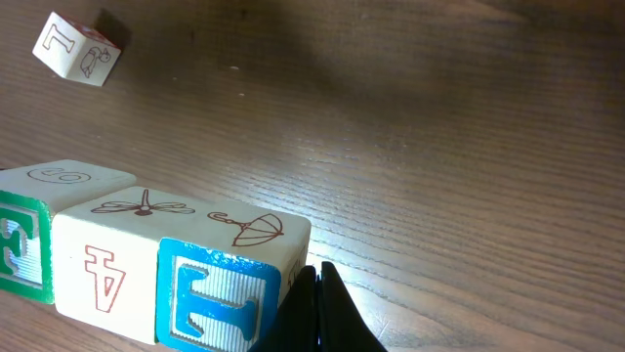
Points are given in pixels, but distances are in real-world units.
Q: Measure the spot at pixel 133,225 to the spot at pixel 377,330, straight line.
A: 17.0 cm
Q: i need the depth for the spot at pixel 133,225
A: 7.8 cm
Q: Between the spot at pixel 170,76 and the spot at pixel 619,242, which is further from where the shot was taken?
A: The spot at pixel 170,76
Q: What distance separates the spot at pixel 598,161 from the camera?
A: 16.6 cm
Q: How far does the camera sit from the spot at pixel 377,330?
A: 19.8 cm
